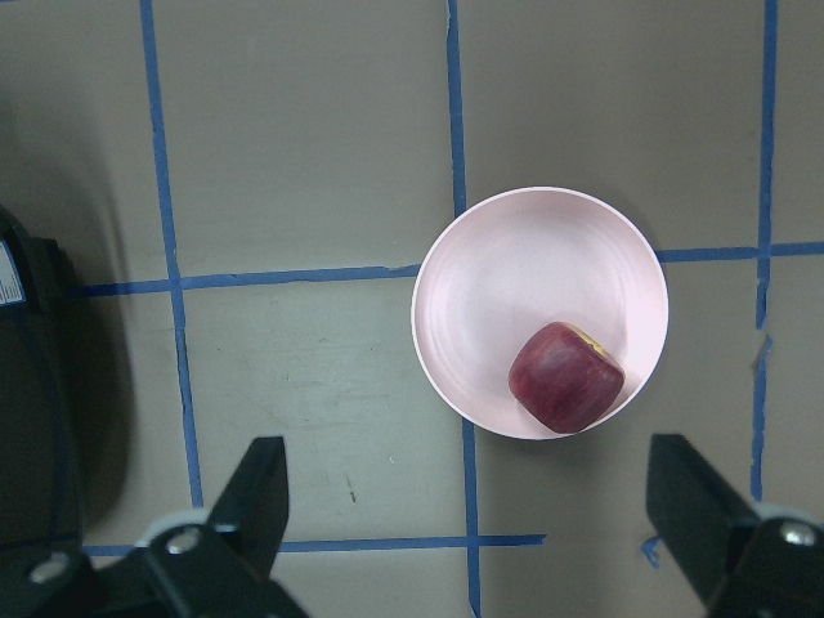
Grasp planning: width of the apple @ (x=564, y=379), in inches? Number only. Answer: 2.9
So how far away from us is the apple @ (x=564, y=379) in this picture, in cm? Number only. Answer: 41.4
